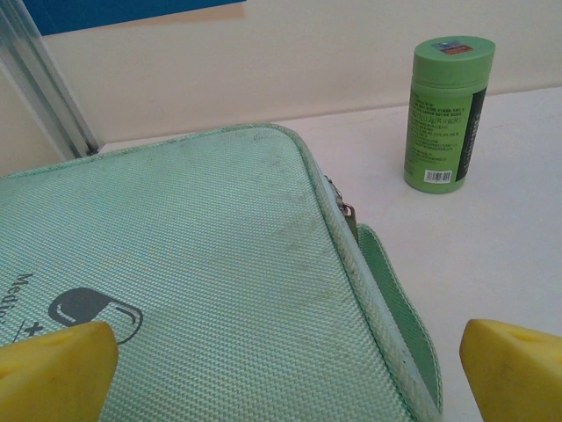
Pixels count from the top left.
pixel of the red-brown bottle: Not found.
pixel of the green cylindrical bottle: (448, 115)
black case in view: 0.
the green woven pouch at (194, 281) horizontal side vs hand: left
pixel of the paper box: Not in view.
